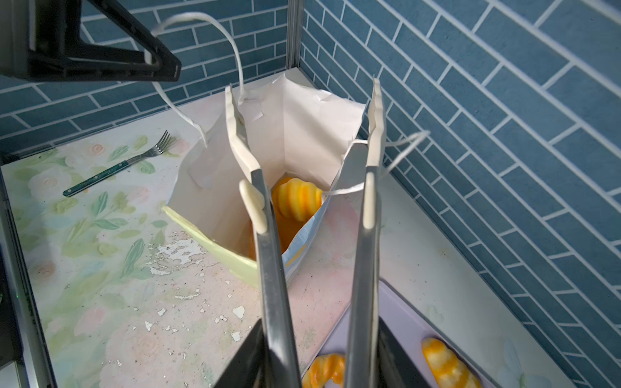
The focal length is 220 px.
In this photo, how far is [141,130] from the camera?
51.5 cm

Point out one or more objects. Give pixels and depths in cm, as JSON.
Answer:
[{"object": "bag", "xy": [302, 111], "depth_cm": 28.9}]

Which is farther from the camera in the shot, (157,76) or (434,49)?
(434,49)

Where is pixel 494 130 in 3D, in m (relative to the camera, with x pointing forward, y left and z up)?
(0.370, -0.301, 0.117)

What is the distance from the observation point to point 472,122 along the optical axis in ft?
1.288

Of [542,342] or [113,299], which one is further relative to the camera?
[542,342]

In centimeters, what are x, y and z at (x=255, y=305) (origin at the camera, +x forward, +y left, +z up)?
(40.2, 11.1, -17.5)

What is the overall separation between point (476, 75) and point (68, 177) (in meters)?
0.782

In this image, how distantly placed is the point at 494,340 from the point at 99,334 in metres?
0.723

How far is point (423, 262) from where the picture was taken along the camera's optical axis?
49.4 cm

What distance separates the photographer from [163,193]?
46.0 cm

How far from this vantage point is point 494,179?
40.4cm

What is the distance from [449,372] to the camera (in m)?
0.375

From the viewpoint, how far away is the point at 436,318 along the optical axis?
449 millimetres

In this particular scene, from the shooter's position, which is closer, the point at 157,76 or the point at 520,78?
the point at 157,76

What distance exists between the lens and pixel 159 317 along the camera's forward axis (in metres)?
0.372

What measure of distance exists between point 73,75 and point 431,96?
49.6 cm

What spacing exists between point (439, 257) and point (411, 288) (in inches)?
4.13
